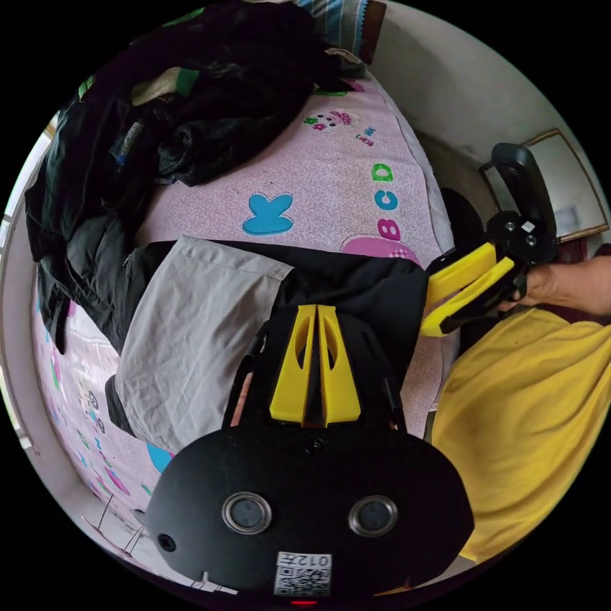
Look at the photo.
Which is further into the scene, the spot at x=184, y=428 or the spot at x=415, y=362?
The spot at x=415, y=362
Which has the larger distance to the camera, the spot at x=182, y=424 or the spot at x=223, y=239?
The spot at x=223, y=239
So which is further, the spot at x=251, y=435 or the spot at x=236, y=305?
The spot at x=236, y=305
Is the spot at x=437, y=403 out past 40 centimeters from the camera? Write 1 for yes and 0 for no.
0
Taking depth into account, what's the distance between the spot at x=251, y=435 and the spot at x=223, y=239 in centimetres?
27.6 centimeters
